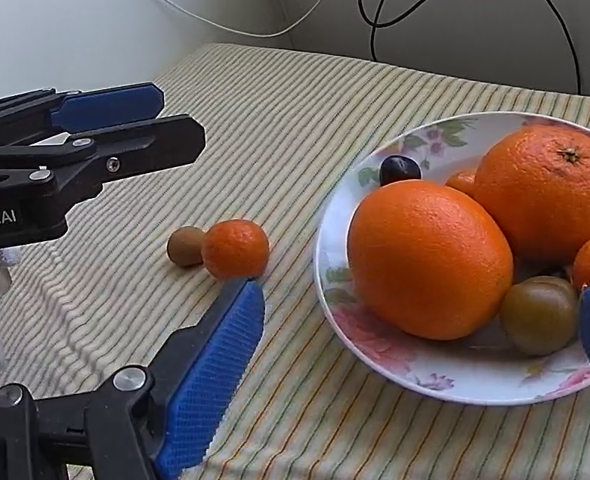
The spot at pixel (122, 15) further away than the spot at pixel (474, 210)? Reply YES or NO. -> YES
camera to the spot at pixel (316, 92) distance pls
Report lengths in cm. Leave out the unit. -> 38.0
The spot at pixel (66, 303) is how far from the camera in cm? Leave out the unit. -> 30.7
Estimate the real-world distance between the spot at pixel (384, 127) and the spot at pixel (178, 410). Report lengths in cm. Leave out the unit. -> 28.3
How far is the spot at pixel (178, 410) from me, looking through this camera in cm? Leave out the unit. -> 7.8
Need depth of the spot at pixel (335, 91) from the camera. Report lengths in cm. Leave out the unit. -> 36.8
